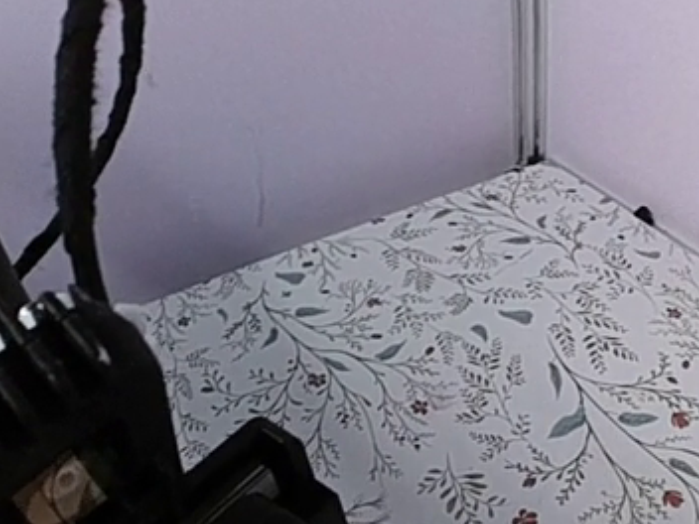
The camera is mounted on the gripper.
Q1. Could you estimate how far the surface at (14,364) is from the camera, in inches? Round it.
A1. ~3 inches

Q2. what depth is the surface at (20,116) at
Measure in inches. Round it.
A2. ~23 inches

Q3. Depth order question: does the surface at (594,409) come after the surface at (527,306) going away from the camera?
A3. no

